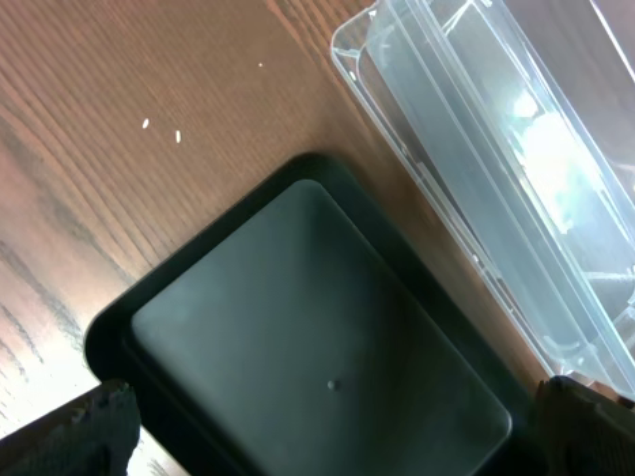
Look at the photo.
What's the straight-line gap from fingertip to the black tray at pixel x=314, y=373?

21.5 cm

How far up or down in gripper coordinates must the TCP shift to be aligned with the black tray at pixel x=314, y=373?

13.9 cm down

